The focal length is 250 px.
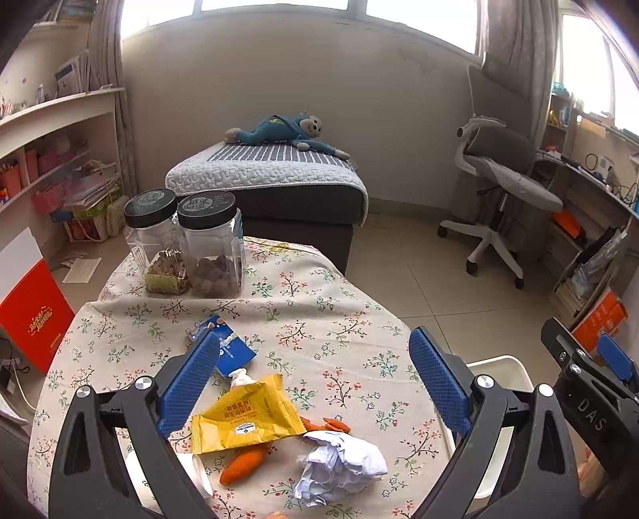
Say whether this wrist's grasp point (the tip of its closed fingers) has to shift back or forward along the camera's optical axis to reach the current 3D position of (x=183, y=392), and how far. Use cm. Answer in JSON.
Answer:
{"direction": "back", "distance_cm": 5.7}

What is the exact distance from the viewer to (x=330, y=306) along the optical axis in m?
0.40

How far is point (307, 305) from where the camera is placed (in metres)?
0.39

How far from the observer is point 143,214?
0.929ft

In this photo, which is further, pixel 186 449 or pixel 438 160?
pixel 438 160

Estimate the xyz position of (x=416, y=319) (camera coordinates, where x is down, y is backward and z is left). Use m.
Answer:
(0.181, -0.749, -0.334)

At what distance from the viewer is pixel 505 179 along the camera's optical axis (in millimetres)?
708

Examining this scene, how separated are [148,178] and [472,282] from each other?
5.696ft

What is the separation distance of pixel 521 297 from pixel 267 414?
1.23 metres

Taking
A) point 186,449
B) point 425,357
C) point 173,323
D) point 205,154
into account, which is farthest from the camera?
point 205,154

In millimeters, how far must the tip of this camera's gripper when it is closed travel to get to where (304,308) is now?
260

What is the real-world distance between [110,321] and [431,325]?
0.85 metres

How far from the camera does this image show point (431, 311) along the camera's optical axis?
2.558 feet

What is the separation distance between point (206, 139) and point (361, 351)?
1.18 meters

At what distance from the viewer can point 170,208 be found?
0.31m

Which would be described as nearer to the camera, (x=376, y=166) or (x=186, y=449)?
(x=186, y=449)

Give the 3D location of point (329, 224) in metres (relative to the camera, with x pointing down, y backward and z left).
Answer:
(-0.109, -0.674, -0.040)

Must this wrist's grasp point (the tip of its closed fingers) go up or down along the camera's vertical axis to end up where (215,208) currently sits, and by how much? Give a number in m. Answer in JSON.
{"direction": "up", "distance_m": 0.112}

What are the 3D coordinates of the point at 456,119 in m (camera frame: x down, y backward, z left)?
(-0.789, -1.011, -0.775)

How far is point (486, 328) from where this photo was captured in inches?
28.45

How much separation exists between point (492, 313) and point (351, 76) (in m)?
1.21

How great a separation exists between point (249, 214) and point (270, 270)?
261 mm

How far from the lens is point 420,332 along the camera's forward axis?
10.3 cm

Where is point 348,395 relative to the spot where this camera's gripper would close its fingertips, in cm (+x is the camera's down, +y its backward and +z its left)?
(13.5, -15.4, -4.3)

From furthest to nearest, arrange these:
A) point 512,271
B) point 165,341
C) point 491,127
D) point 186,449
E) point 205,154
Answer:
1. point 512,271
2. point 491,127
3. point 205,154
4. point 165,341
5. point 186,449

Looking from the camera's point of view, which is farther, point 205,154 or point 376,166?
point 376,166

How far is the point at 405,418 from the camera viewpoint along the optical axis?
25.6cm
